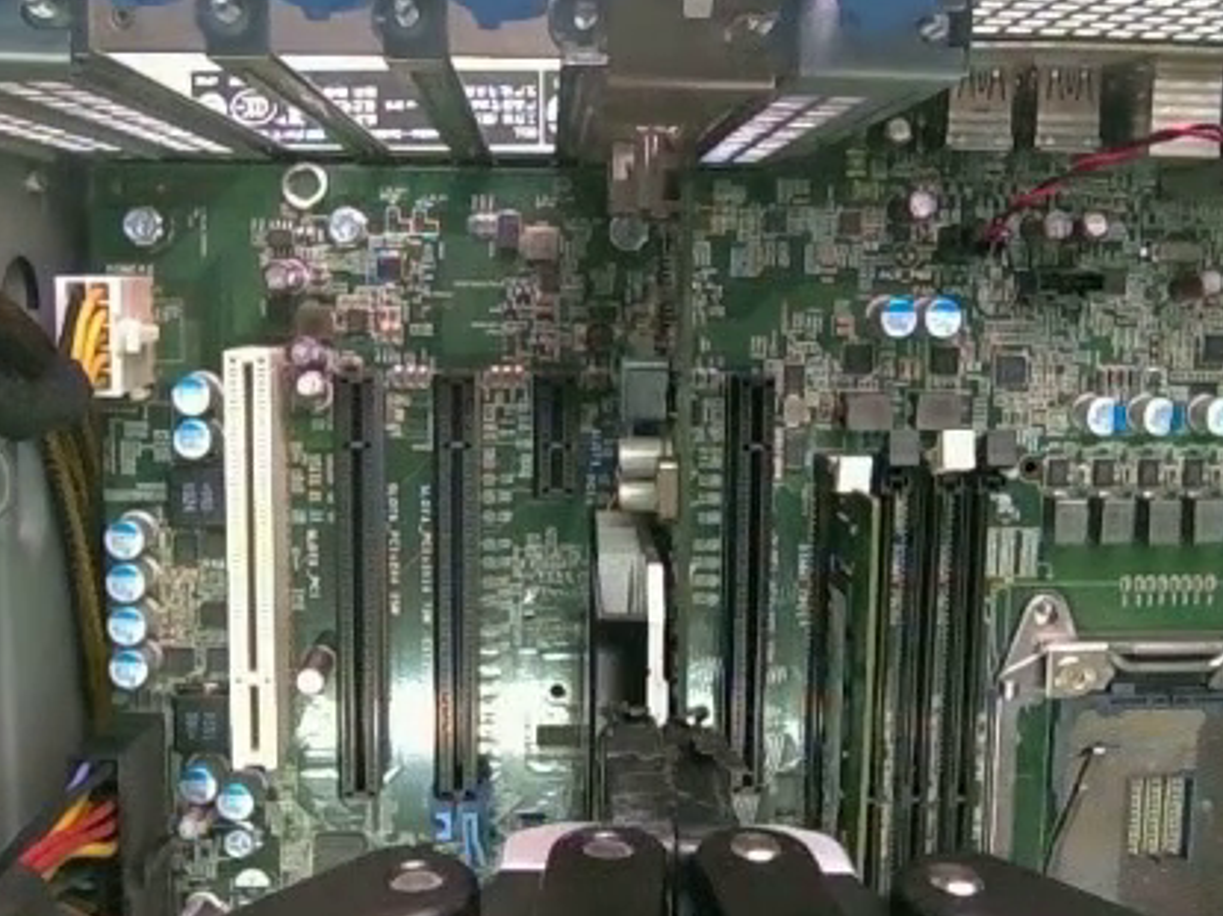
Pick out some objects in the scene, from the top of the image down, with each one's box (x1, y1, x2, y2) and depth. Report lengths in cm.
1. blue silver capacitor: [922, 295, 967, 342], 23.8 cm
2. white PCI slot: [224, 348, 292, 772], 23.2 cm
3. blue silver capacitor: [171, 371, 221, 418], 23.5 cm
4. black memory slot: [722, 374, 775, 781], 24.1 cm
5. black memory slot: [530, 374, 581, 498], 24.5 cm
6. black memory slot: [430, 377, 480, 798], 24.5 cm
7. black memory slot: [333, 380, 389, 795], 24.6 cm
8. blue silver capacitor: [171, 418, 218, 462], 23.6 cm
9. black memory slot: [934, 474, 987, 851], 24.6 cm
10. blue silver capacitor: [106, 557, 159, 604], 23.7 cm
11. blue silver capacitor: [106, 604, 150, 648], 23.7 cm
12. blue silver capacitor: [109, 645, 159, 692], 23.8 cm

